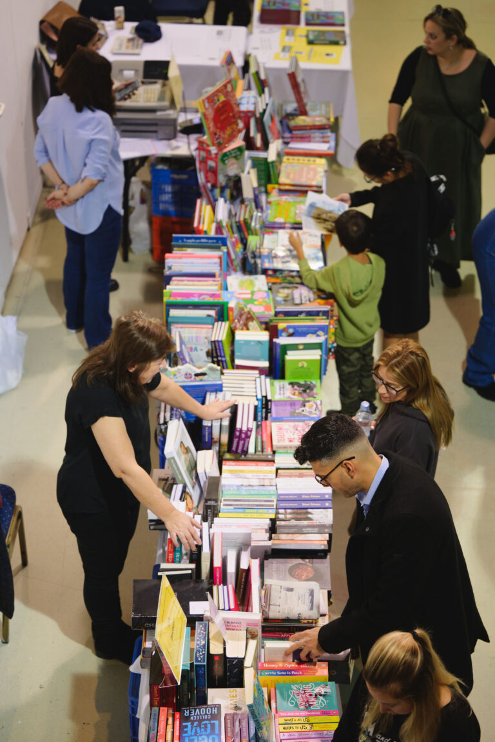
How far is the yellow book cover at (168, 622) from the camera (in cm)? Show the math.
Endpoints: (163, 575), (178, 683)
Real size ≈ 33.6 cm
Apparent size = √((178 - 163)² + (683 - 575)²) = 109 px
Focal length ≈ 1470 px
Depth = focal length × real size / apparent size = 1470 × 33.6 / 109 = 453.1 cm
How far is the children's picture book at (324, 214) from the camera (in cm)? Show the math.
Endpoints: (306, 199), (347, 209)
Real size ≈ 28.7 cm
Apparent size = √((347 - 306)² + (209 - 199)²) = 42 px
Depth = focal length × real size / apparent size = 1470 × 28.7 / 42 = 1004.5 cm
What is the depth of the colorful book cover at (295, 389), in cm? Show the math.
Endpoints: (270, 390), (321, 390)
Real size ≈ 26.5 cm
Apparent size = 321 - 270 = 51 px
Depth = focal length × real size / apparent size = 1470 × 26.5 / 51 = 763.8 cm
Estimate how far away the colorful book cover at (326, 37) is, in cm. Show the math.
Endpoints: (306, 36), (346, 37)
Real size ≈ 38.6 cm
Apparent size = √((346 - 306)² + (37 - 36)²) = 40 px
Depth = focal length × real size / apparent size = 1470 × 38.6 / 40 = 1418.5 cm
